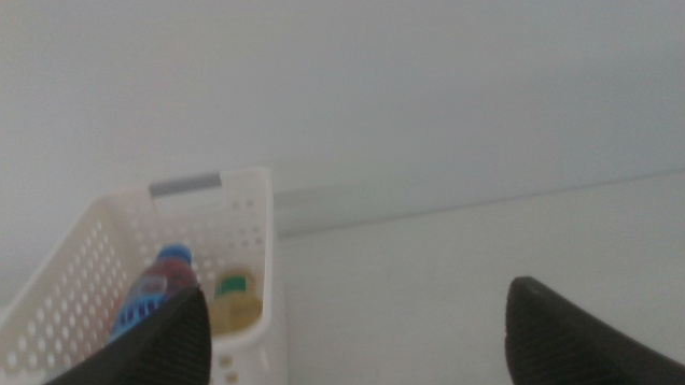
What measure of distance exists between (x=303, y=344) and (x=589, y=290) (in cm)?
29.1

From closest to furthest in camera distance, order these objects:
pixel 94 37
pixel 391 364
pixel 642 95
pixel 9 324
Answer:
pixel 9 324, pixel 391 364, pixel 94 37, pixel 642 95

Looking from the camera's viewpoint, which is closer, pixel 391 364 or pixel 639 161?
pixel 391 364

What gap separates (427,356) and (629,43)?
0.447 metres

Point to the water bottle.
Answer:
[159, 284]

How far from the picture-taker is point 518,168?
652mm

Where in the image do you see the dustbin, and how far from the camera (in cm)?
[251, 231], 53.5 cm

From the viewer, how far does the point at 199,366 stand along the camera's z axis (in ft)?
0.353

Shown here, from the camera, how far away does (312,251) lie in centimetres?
62.1

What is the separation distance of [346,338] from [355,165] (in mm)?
233

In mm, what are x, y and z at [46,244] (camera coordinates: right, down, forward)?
(-377, 67, 628)

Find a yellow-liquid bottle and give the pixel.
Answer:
(237, 311)

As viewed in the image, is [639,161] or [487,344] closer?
[487,344]

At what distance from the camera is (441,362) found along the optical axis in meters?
0.434

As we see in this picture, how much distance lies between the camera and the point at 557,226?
0.594 meters

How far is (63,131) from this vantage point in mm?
560

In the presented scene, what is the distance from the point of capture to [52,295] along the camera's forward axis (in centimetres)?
39.1

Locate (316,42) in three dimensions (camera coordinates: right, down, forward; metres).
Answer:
(-0.029, -0.168, 0.546)

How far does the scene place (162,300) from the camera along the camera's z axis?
38.6 cm

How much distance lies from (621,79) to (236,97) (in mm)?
473
